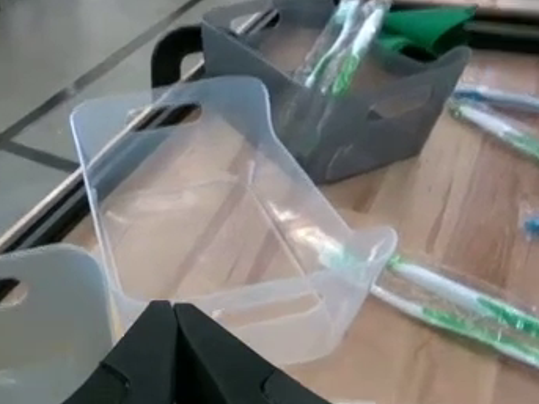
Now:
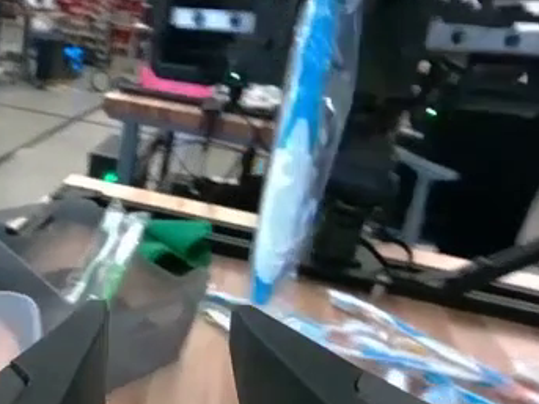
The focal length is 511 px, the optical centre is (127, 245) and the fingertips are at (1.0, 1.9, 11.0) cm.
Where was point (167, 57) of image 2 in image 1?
out of view
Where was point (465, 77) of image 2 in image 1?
out of view
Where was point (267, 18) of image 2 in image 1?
out of view
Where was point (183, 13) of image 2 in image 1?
out of view
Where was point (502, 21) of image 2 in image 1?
out of view
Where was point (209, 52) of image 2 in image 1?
out of view
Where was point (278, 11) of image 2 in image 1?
out of view
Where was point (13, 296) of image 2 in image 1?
[246, 78]
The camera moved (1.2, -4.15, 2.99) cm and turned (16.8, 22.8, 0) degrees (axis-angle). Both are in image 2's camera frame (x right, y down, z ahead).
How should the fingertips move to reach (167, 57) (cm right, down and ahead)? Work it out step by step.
Match in image 1: out of view, so can't triangulate
Depth by eye: about 28.4 cm
Right of the camera = (x - centre x) * depth / focal length = (167 - 127) * 28.4 / 511 = 2.2 cm
Down from the camera = (y - centre y) * depth / focal length = (57 - 245) * 28.4 / 511 = -10.4 cm
From the fingertips = (right, down, depth) - fingertips = (2.2, -10.4, 28.4) - (1.0, 1.9, 11.0) = (1.2, -12.3, 17.4) cm
Would closing now pinch that exact spot? no
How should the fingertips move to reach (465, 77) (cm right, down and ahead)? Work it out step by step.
Match in image 1: out of view, so can't triangulate
Depth by eye: about 23.6 cm
Right of the camera: about 15.9 cm
Down from the camera: about -7.9 cm
From the fingertips = (right, down, depth) - fingertips = (15.9, -7.9, 23.6) - (1.0, 1.9, 11.0) = (14.9, -9.8, 12.6) cm
Would closing now pinch that exact spot? no
